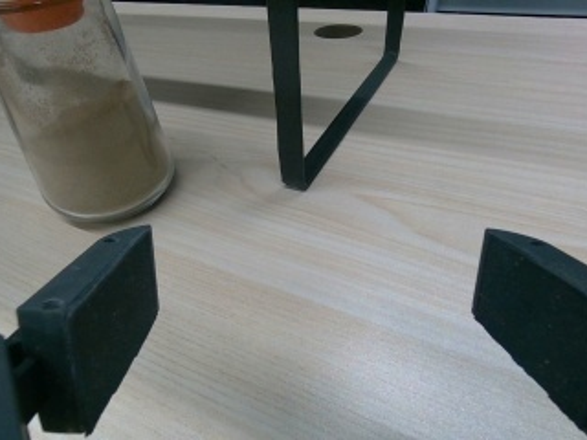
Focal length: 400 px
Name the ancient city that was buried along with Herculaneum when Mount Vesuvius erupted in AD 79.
The city was Pompeii.
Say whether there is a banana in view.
No.
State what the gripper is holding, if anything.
Nothing; it's open and empty.
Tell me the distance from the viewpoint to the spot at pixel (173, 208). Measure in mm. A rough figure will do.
160 mm.
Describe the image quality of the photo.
Slightly soft and grainy.
